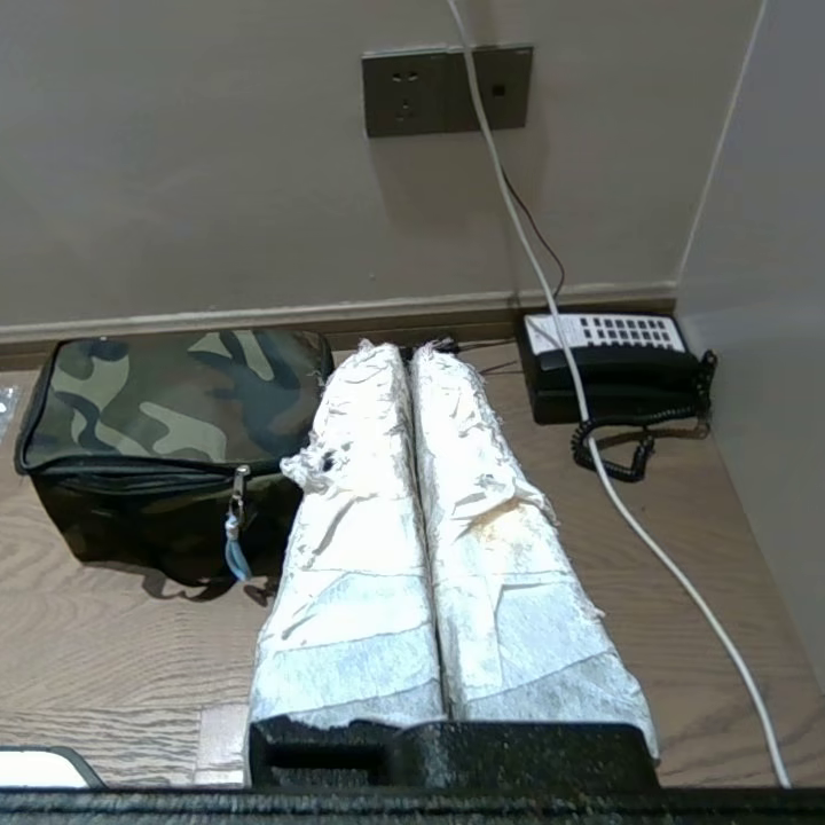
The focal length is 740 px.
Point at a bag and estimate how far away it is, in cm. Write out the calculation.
Location: (169, 416)
Edge pixels: (137, 564), (192, 333)
Apparent size = √((192 − 137)² + (564 − 333)²) = 237 px
True size ≈ 25.8 cm
Depth = focal length × true size ÷ apparent size = 740 × 25.8 ÷ 237 = 80.6 cm
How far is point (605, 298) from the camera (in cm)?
98.5
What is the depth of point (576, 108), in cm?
78.9
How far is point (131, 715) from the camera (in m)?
0.73
